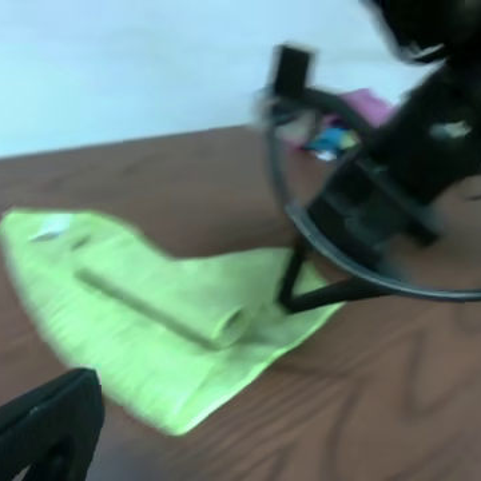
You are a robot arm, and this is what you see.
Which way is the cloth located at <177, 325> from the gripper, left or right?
Left
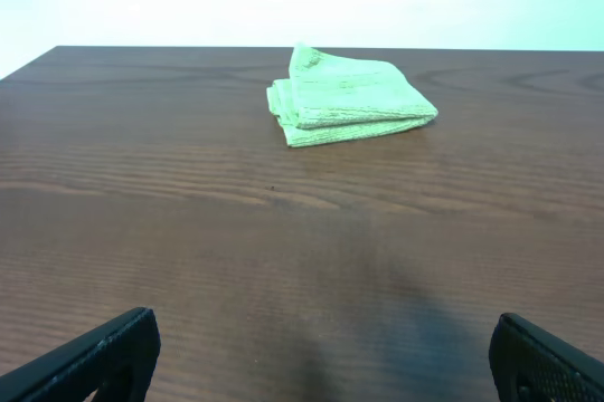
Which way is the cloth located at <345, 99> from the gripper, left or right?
Right
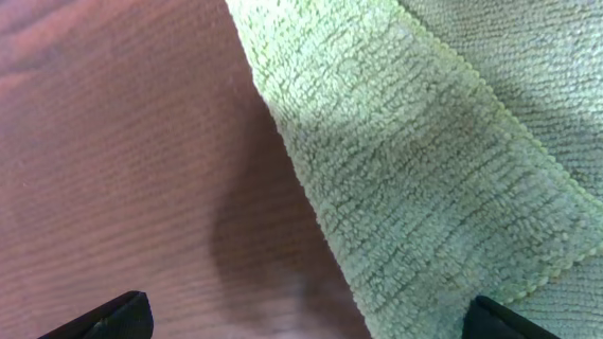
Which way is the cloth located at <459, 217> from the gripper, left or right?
Right
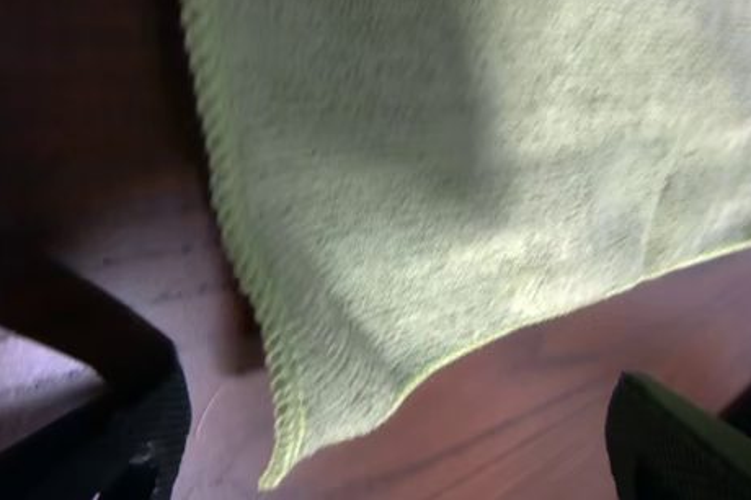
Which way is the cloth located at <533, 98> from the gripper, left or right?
Right
